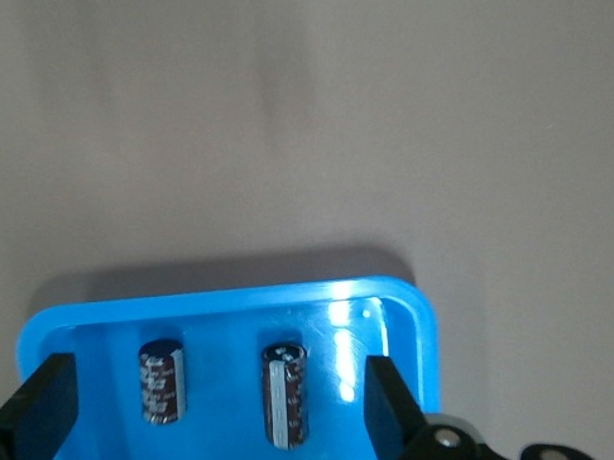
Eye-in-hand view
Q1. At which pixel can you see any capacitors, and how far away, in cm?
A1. 161,381, 30.8 centimetres

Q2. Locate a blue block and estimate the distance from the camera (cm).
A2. I don't see the blue block anywhere in the frame.

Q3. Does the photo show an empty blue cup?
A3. nope

